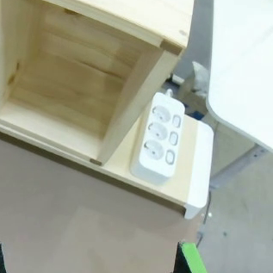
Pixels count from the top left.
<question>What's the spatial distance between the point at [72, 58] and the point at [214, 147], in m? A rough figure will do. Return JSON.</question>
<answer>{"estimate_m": 1.56}</answer>
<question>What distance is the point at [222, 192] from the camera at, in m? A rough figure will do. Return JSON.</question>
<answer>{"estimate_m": 1.83}</answer>
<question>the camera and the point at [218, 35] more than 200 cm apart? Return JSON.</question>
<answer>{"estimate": false}</answer>
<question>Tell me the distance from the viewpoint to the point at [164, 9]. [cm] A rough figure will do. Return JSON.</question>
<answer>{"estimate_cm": 32}</answer>
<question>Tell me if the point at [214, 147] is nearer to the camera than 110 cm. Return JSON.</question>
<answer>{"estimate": false}</answer>
